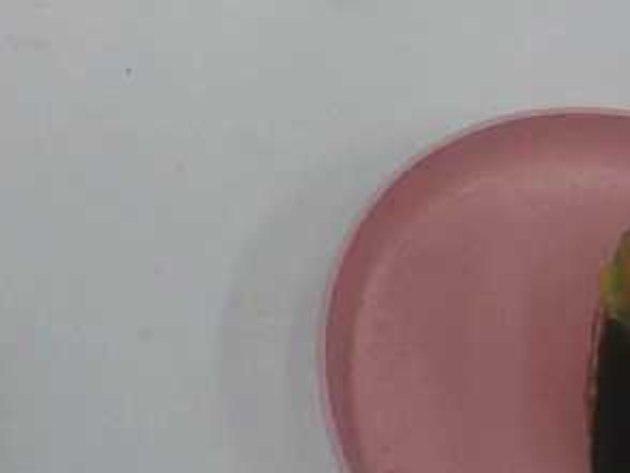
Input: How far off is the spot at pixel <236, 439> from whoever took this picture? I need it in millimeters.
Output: 373 mm
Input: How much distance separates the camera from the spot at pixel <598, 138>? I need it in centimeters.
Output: 42.0 cm
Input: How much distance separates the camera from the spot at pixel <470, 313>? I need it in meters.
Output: 0.390 m
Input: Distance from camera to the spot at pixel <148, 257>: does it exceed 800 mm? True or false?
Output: False
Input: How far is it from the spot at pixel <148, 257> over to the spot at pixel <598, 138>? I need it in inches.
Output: 7.1 in
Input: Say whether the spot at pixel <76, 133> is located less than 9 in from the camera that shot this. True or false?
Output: False
